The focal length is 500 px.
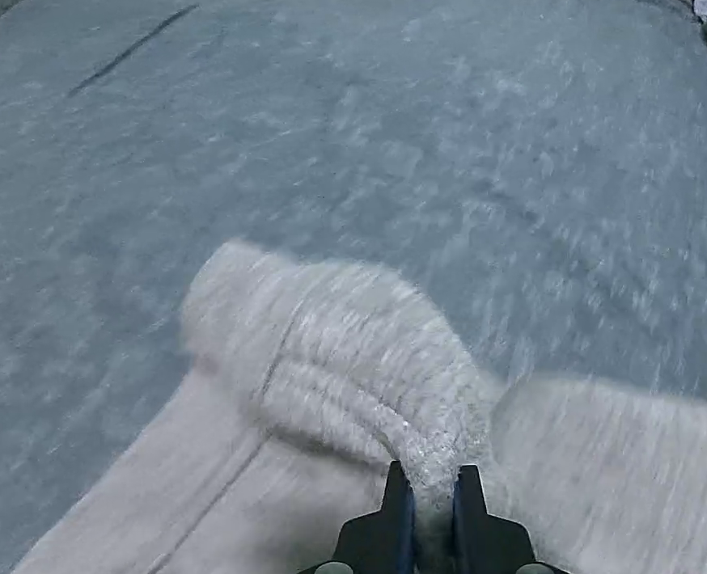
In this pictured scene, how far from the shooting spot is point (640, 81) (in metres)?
0.36

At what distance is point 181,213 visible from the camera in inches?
10.27

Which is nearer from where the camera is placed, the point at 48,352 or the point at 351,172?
the point at 48,352

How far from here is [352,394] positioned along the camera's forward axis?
0.14m

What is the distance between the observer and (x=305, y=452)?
0.15 m

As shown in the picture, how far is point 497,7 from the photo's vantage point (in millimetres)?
419

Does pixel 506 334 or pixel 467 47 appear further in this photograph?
pixel 467 47

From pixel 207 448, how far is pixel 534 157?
0.821ft

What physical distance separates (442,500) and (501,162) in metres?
0.23

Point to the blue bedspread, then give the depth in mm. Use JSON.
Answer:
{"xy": [349, 102], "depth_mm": 318}

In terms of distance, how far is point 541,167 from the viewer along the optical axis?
28.7 centimetres

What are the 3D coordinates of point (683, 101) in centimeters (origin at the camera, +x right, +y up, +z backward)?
(28.1, 17.6, -35.0)

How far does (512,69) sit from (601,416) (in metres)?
0.30

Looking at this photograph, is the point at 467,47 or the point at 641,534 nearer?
the point at 641,534

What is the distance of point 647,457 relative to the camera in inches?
5.56

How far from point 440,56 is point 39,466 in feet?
1.22

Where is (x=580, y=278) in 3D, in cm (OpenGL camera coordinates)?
(11.7, 0.6, -24.0)

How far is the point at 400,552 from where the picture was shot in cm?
8.3

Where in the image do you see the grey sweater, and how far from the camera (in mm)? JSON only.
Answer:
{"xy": [349, 344], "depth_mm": 150}
